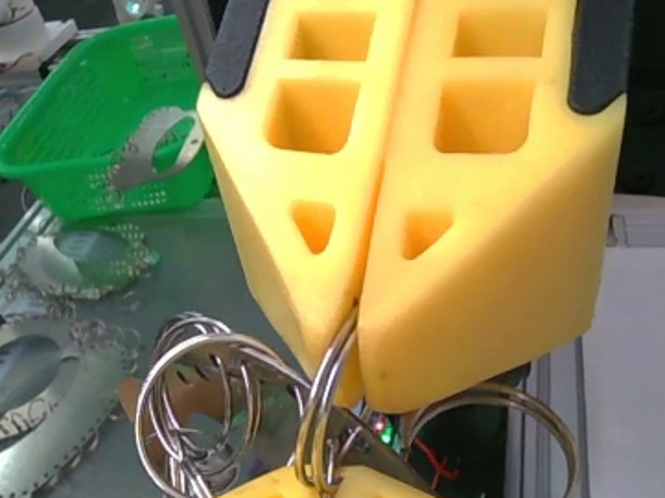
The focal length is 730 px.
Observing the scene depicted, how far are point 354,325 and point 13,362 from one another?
2.222 ft

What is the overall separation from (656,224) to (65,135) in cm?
69.9

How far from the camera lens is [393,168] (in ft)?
0.252

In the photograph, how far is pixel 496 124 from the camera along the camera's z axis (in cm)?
8.2

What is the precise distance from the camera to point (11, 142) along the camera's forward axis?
0.830 meters

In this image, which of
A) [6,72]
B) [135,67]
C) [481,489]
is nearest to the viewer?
[481,489]

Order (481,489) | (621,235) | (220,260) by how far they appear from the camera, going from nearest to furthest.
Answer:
(481,489), (621,235), (220,260)

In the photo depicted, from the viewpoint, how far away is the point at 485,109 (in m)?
0.081

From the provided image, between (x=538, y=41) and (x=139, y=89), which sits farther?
(x=139, y=89)

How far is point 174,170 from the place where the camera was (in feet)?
2.279

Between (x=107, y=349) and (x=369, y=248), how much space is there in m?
0.619

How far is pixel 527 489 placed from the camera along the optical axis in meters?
0.486

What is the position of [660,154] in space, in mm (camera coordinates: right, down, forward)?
(59, -17, 131)

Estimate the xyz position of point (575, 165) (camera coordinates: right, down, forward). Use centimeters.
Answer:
(2.4, -0.8, 7.2)

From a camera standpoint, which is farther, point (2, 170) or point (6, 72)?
point (6, 72)

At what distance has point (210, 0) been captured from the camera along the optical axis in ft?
0.450

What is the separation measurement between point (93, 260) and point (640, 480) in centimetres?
56.2

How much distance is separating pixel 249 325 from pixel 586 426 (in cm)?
29.5

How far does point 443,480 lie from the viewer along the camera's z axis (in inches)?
19.08

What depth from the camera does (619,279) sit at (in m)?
0.614

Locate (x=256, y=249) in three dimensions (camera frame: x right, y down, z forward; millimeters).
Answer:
(-9, 0, 83)

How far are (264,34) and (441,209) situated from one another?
3.4cm

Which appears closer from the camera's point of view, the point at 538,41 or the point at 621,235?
the point at 538,41
